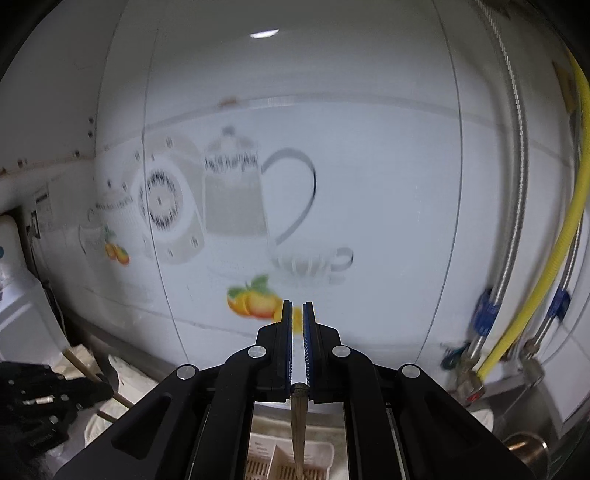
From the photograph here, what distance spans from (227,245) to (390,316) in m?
0.184

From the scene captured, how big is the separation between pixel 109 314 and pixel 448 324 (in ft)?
1.862

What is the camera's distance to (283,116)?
17.1 cm

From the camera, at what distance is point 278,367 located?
0.077 meters

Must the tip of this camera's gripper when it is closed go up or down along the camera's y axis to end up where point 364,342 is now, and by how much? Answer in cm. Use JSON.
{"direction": "down", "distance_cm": 6.6}

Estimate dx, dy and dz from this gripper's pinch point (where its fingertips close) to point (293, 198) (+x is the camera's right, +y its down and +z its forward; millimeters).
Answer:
(-2, -83, 65)

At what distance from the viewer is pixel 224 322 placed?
26.1cm

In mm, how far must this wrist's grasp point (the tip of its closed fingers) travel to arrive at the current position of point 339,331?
126

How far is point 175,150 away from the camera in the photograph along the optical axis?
197 mm

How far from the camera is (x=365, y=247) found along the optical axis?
19.7 centimetres

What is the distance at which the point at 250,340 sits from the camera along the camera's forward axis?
26.4 cm

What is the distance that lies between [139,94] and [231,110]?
145 millimetres

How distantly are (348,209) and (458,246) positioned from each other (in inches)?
4.58

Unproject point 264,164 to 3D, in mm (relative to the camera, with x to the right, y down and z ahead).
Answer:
(-26, -76, 188)

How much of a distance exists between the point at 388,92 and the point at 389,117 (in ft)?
0.078

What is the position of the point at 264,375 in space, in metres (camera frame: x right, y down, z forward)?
(-0.011, 0.045, 0.073)

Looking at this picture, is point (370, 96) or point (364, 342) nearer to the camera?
point (370, 96)

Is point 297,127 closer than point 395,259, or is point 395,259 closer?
point 297,127

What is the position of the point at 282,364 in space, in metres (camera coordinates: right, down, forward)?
(-0.004, 0.043, 0.078)

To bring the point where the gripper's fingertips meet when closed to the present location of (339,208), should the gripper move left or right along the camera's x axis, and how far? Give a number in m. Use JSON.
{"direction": "right", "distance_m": 0.038}

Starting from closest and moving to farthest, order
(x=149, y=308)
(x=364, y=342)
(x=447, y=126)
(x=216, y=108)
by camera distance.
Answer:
(x=447, y=126)
(x=216, y=108)
(x=364, y=342)
(x=149, y=308)

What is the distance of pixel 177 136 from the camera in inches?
7.53

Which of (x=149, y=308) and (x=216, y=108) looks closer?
(x=216, y=108)

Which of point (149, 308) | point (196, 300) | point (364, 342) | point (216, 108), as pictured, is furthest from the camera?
point (149, 308)

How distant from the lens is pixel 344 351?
8.1 centimetres

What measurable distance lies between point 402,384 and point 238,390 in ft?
0.179

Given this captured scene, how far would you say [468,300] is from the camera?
0.631 ft
